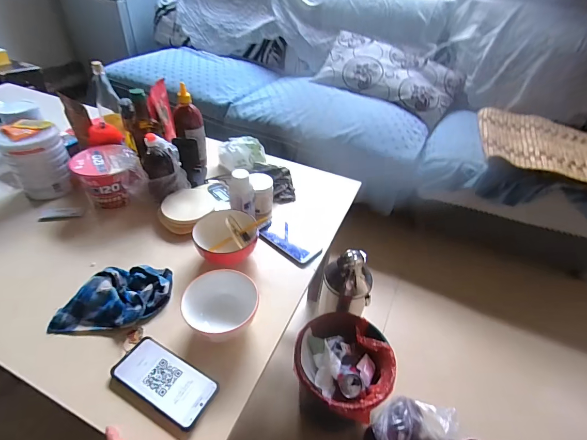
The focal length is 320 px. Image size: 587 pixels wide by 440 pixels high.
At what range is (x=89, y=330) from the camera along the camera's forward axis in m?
0.561

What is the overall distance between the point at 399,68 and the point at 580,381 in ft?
5.177

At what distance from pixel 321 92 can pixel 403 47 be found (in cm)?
53.9

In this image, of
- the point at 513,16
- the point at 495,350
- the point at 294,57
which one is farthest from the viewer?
the point at 294,57

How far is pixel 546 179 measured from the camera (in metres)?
1.223

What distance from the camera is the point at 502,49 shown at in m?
1.576

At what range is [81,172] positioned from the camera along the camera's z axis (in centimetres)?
74.8

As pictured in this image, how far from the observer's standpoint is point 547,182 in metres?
1.230

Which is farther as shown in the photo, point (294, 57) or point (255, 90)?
point (294, 57)

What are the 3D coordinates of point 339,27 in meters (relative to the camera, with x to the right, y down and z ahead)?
(0.277, -1.154, 1.933)

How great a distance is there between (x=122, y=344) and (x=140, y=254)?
0.743 feet

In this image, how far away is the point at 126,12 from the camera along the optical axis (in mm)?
2259

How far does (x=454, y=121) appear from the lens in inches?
65.12

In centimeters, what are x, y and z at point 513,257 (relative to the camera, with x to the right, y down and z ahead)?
(113.2, 19.3, 166.0)

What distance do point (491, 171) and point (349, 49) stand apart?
103.9 cm

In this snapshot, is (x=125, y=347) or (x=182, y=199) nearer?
(x=125, y=347)

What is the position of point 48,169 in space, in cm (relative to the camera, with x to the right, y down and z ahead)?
(-61.0, -12.5, 80.2)

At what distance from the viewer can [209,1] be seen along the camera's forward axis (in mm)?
2160

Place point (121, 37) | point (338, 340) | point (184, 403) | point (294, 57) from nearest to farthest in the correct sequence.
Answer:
1. point (184, 403)
2. point (338, 340)
3. point (294, 57)
4. point (121, 37)

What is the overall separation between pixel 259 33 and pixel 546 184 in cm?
176.9

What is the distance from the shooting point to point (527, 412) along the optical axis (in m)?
1.339

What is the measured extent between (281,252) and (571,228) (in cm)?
132.7

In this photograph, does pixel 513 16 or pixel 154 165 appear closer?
pixel 154 165
